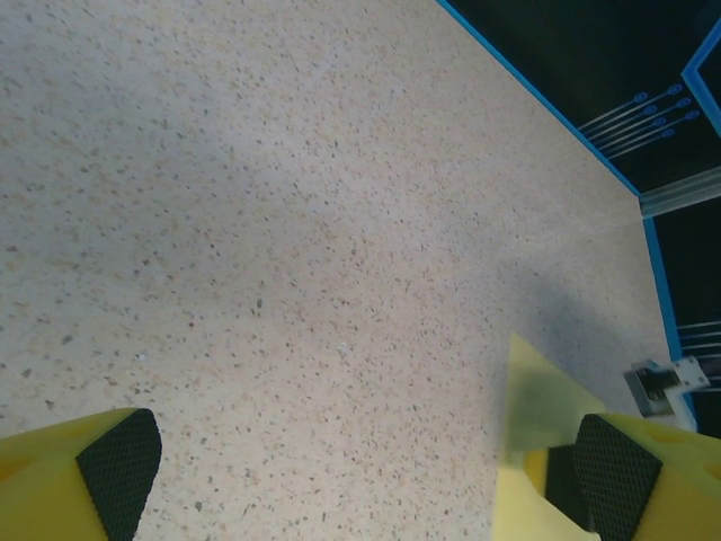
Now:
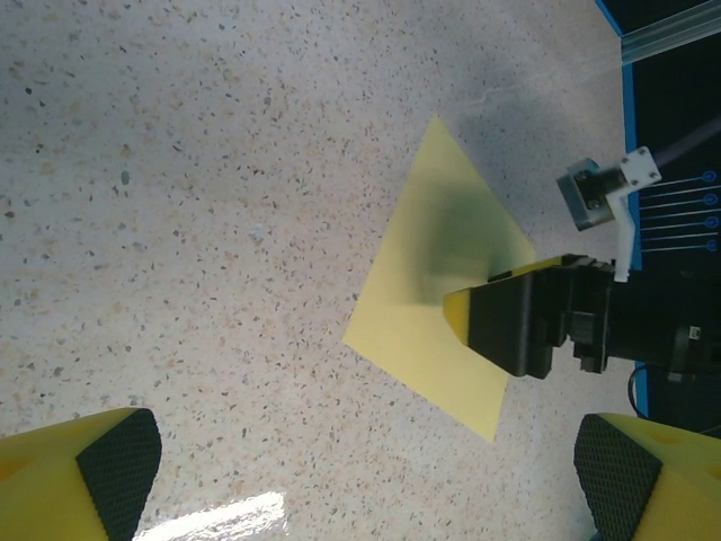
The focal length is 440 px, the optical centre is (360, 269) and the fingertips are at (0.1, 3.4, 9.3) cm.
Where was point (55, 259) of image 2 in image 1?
[212, 357]
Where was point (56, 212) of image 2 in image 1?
[217, 324]
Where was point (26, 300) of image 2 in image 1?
[192, 385]
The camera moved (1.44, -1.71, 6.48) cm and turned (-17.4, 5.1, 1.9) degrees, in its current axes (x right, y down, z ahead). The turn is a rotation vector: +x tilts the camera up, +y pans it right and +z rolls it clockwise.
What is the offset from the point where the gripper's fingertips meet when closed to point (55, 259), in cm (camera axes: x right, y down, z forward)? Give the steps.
Same point in image 1: (212, 357)
Lens distortion: small
Corrected for the turn = (212, 357) rotated by (17.4, -5.1, -1.9) degrees = (170, 228)
Parallax in x = 170 - 55 = 115 px
Pixels from centre = 170 - 360 = -190 px
Depth = (focal length * move right - pixels from centre * move ahead) / parallax = (440 * 1.44 - (-190) * 6.48) / 115 = (633.6 - (-1231.2)) / 115 = 1864.8 / 115 = 16.2 cm
Right of the camera ~ -11.4 cm
Down from the camera ~ -0.4 cm
Offset = (right, down, depth) - fingertips = (-11.4, -0.4, 16.2) - (0.1, 3.4, 9.3) = (-11.5, -3.8, 6.9) cm
Between the fingers? no
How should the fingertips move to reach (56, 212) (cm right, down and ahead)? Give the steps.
Same point in image 1: (217, 324)
Lens distortion: small
Corrected for the turn = (217, 324) rotated by (17.4, -5.1, -1.9) degrees = (171, 194)
Parallax in x = 171 - 56 = 115 px
Pixels from centre = 171 - 360 = -189 px
Depth = (focal length * move right - pixels from centre * move ahead) / parallax = (440 * 1.44 - (-189) * 6.48) / 115 = (633.6 - (-1224.72)) / 115 = 1858.32 / 115 = 16.2 cm
Right of the camera ~ -11.4 cm
Down from the camera ~ -2.1 cm
Offset = (right, down, depth) - fingertips = (-11.4, -2.1, 16.2) - (0.1, 3.4, 9.3) = (-11.5, -5.5, 6.9) cm
Between the fingers? no
